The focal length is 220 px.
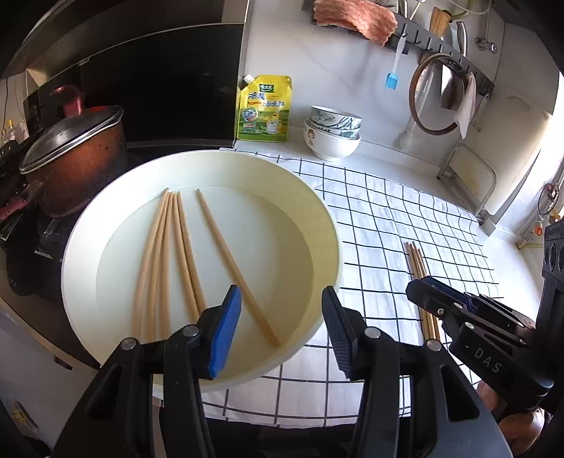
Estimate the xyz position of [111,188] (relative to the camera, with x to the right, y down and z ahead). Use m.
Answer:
(-0.215, -0.061, 0.207)

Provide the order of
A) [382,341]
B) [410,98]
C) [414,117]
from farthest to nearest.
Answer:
[414,117] → [410,98] → [382,341]

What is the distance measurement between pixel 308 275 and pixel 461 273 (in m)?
0.325

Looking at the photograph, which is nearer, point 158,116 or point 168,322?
point 168,322

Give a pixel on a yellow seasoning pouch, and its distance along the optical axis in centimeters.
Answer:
(264,109), 45.8 centimeters

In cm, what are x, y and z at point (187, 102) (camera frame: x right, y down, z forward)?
(-21.1, -30.0, 38.1)

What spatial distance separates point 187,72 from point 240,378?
1.695 ft

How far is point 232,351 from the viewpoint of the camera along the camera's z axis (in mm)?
168

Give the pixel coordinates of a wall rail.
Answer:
(431, 44)

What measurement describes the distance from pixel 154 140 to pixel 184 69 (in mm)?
201

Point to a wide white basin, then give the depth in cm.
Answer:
(327, 225), 22.0 cm

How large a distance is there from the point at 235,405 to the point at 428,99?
0.742 meters

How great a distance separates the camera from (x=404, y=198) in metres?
0.417

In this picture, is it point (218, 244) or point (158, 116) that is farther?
point (158, 116)

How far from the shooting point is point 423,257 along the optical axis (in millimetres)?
314

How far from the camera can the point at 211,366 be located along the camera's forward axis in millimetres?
64

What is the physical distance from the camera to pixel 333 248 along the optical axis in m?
0.201

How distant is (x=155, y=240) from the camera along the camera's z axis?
0.746 ft

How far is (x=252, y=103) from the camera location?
1.448 ft

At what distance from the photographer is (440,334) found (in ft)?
0.721

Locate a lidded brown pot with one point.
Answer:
[71,155]
